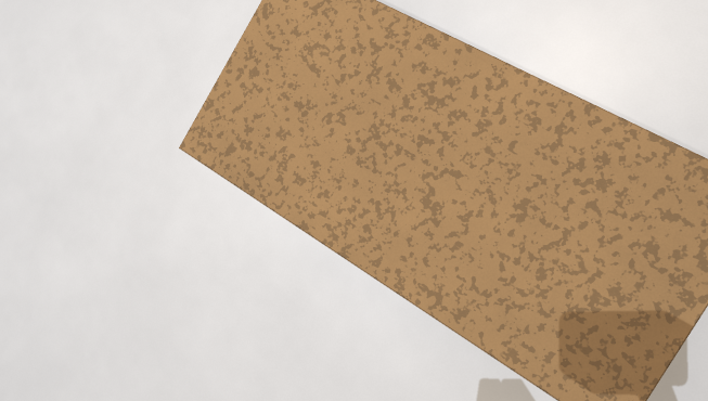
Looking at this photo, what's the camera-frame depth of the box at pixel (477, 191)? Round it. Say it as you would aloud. twenty-one centimetres
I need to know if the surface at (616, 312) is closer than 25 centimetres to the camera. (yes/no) yes
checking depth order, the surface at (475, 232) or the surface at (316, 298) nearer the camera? the surface at (475, 232)
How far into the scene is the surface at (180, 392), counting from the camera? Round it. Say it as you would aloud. thirty centimetres
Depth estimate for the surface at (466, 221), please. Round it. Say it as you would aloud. twenty-one centimetres
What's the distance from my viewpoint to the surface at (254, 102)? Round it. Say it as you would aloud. twenty-five centimetres
